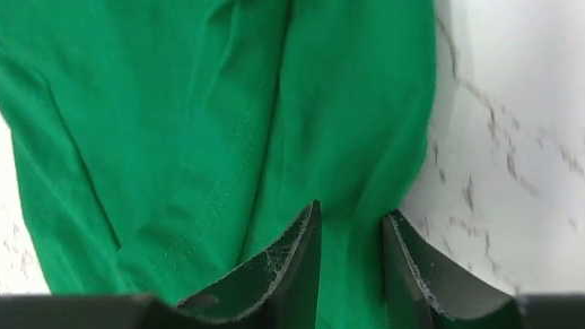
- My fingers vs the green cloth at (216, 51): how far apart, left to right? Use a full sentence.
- Centering the tool tip on the green cloth at (216, 51) calls for a sideways translation of 4.9 cm left.
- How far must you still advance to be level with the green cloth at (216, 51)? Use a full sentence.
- The along-axis distance from the fingertips to the green cloth at (216, 51) works out to 5.3 cm.
